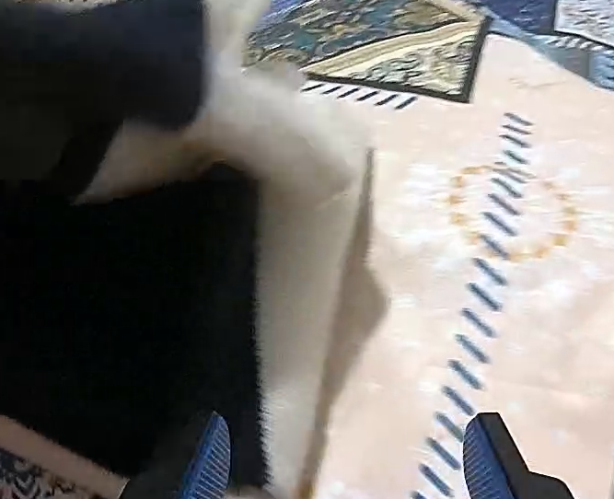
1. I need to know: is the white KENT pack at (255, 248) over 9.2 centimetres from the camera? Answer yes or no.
Not in the image
2. Estimate how far from the lens point (498, 333) is. Spell it out.
Nineteen centimetres
3. is there a patchwork bedspread here
Answer yes or no.
Yes
